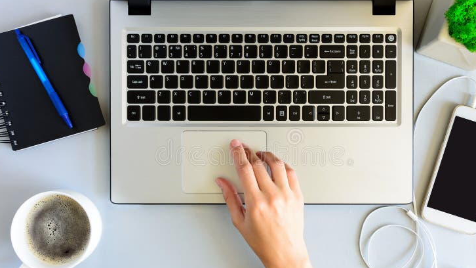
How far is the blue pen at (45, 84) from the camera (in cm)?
68.3
